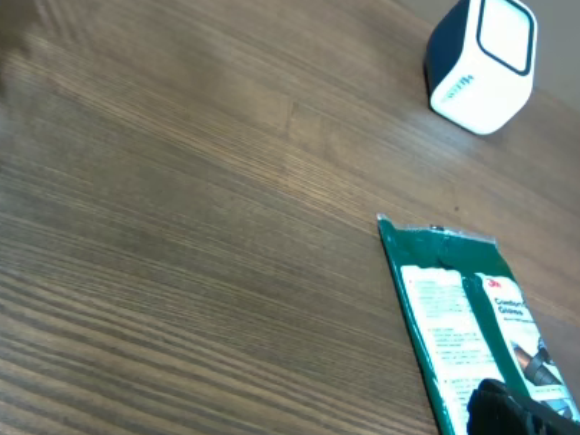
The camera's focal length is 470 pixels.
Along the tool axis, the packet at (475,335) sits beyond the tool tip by 0.20 m.
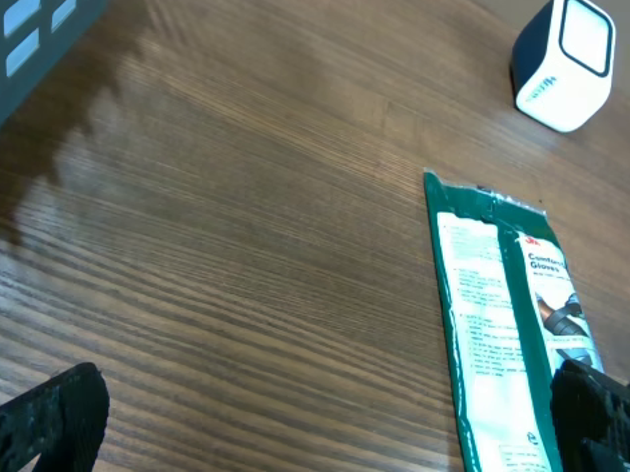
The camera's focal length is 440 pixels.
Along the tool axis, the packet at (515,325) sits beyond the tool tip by 0.18 m.
